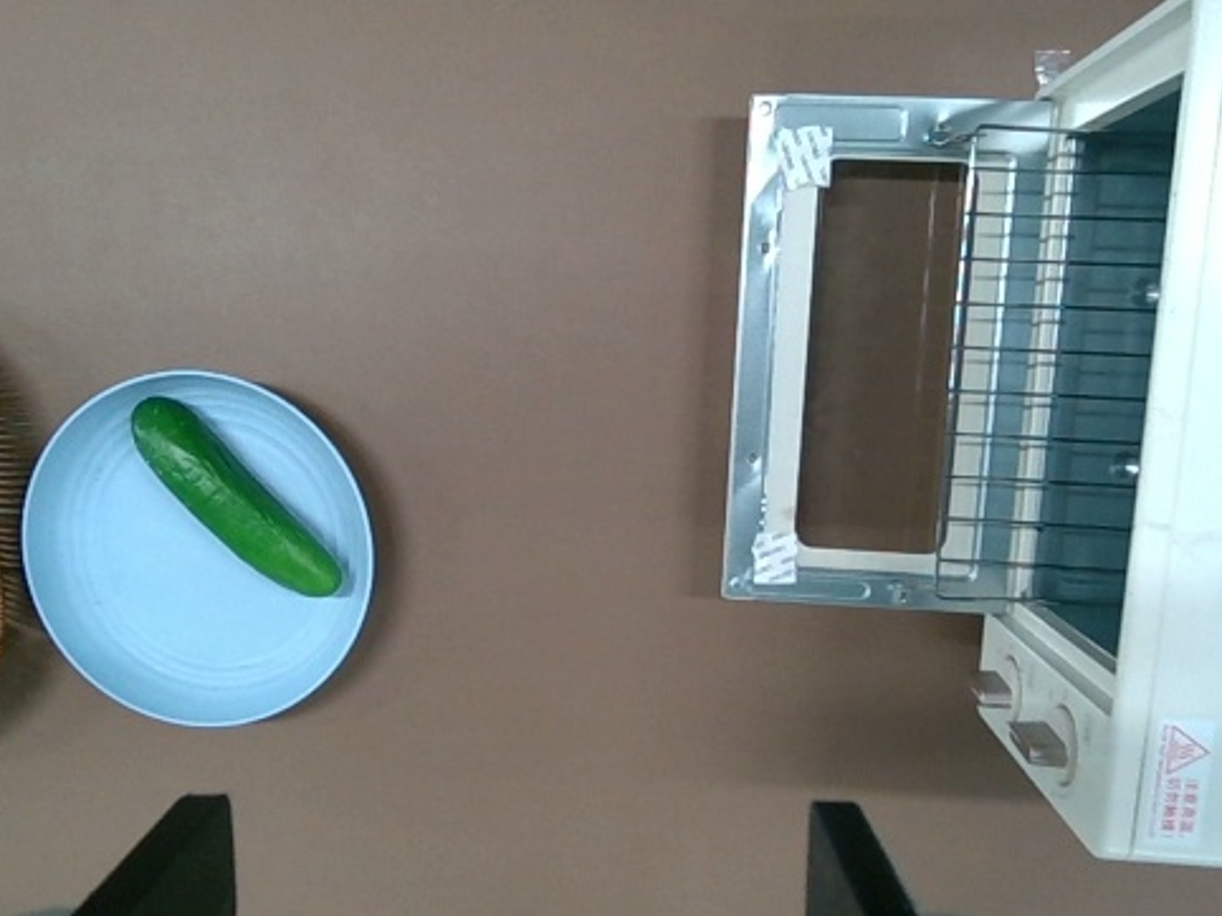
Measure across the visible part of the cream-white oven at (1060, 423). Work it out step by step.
Real size ≈ 37.0 cm
Endpoints: (1060, 74), (1060, 813)
Apparent size = 813 - 74 = 739 px
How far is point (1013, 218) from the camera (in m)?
0.538
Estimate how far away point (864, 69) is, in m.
0.573
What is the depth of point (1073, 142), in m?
0.509
